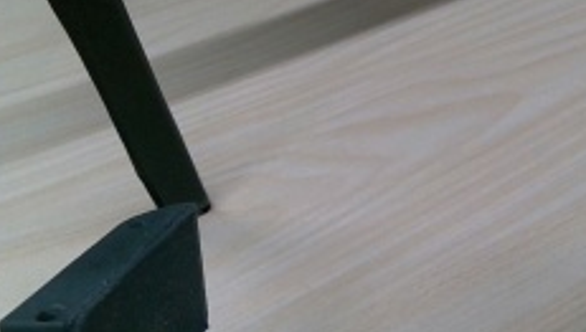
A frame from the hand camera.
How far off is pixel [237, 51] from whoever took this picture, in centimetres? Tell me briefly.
Pixel [237, 51] appears at a camera distance of 27 cm.
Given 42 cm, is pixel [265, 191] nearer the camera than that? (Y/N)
Y.
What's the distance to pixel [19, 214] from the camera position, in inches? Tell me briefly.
The range from the camera to pixel [19, 214] is 9 in.
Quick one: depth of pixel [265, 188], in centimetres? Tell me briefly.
Pixel [265, 188] has a depth from the camera of 20 cm.
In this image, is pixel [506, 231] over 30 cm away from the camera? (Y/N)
N.
